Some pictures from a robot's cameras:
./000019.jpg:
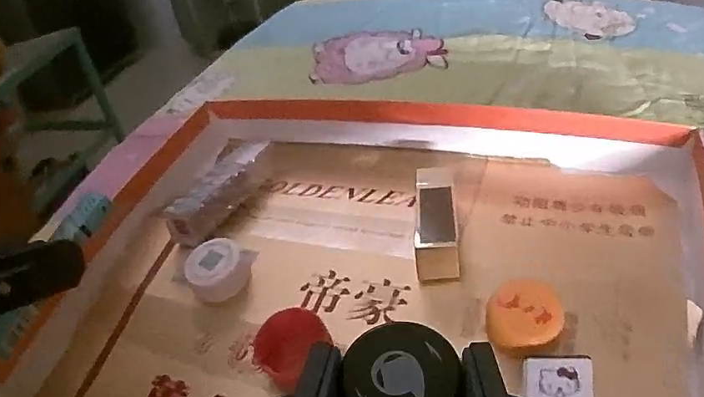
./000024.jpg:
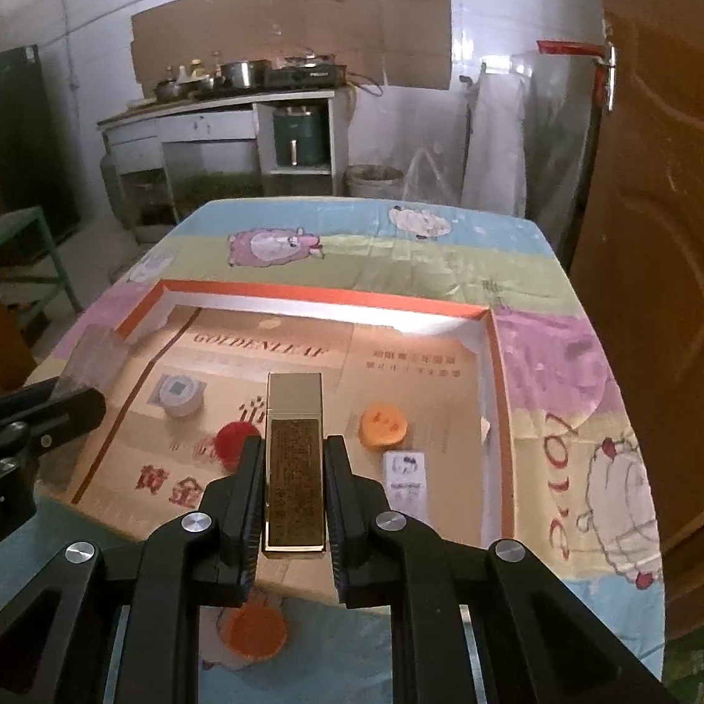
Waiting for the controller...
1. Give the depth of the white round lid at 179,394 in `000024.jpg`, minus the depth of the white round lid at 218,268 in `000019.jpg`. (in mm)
36
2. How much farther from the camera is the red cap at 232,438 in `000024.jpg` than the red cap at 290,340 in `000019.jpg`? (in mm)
39
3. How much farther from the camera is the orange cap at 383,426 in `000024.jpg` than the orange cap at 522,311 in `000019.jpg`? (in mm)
43
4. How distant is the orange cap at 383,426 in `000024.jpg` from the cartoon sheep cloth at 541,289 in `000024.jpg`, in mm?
272
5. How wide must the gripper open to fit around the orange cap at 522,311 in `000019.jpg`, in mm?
30
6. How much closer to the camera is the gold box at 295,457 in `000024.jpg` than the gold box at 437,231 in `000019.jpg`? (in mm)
106
